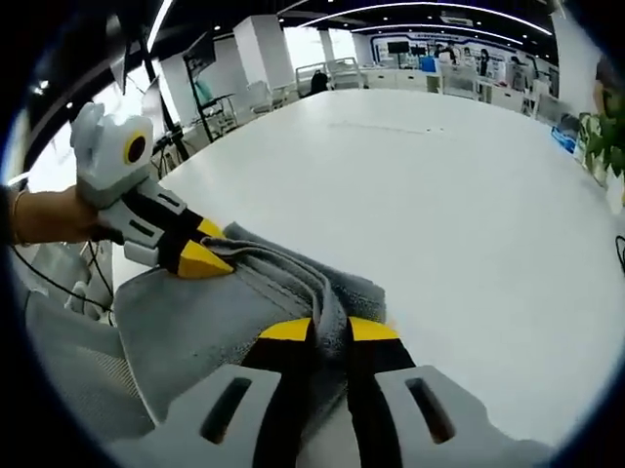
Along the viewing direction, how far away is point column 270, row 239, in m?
0.213 m.
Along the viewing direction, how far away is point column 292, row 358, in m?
0.069 m.
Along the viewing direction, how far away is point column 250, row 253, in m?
0.170 m.
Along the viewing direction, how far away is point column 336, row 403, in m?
0.088 m.
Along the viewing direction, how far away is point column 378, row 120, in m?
0.432 m.
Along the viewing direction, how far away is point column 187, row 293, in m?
0.147 m.
